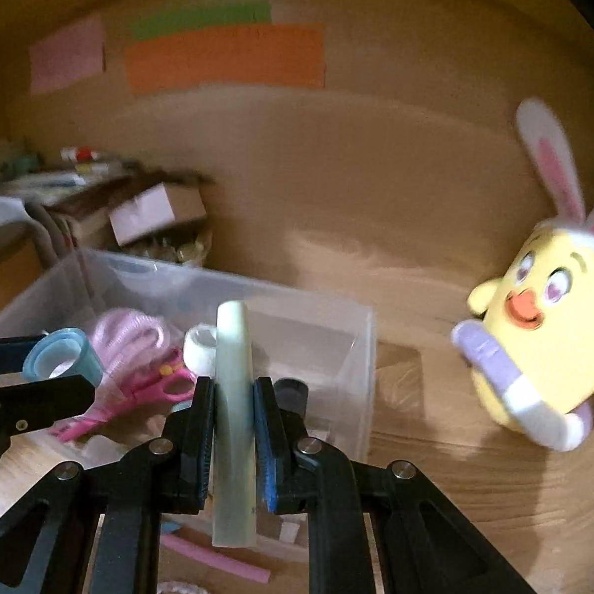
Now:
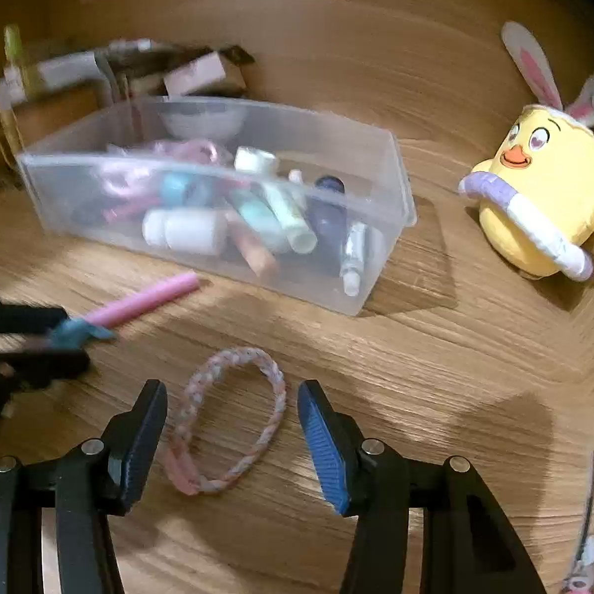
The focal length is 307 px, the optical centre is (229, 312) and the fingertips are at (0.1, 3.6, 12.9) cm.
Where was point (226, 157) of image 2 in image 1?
[176, 336]
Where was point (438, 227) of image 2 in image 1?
[420, 396]
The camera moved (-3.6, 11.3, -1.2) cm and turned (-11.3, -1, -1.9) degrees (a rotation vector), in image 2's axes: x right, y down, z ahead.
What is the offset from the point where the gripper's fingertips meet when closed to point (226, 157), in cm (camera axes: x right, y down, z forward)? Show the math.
In image 1: (176, 336)
Lens distortion: too large to triangulate
Depth by eye ≈ 26.0 cm
Right of the camera ≈ -0.3 cm
Down from the camera ≈ -14.4 cm
From the fingertips = (right, down, depth) - fingertips = (-0.3, -14.4, 26.0) - (0.1, 3.6, 12.9) = (-0.4, -18.0, 13.1) cm
Between the fingers? no
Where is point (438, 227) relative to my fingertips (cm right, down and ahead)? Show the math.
In image 1: (420, 396)
Lens distortion: too large to triangulate
Depth by eye ≈ 24.1 cm
Right of the camera ≈ 20.4 cm
Down from the camera ≈ -8.3 cm
From the fingertips = (right, down, depth) - fingertips = (20.4, -8.3, 24.1) - (0.1, 3.6, 12.9) = (20.3, -11.9, 11.2) cm
Between the fingers? no
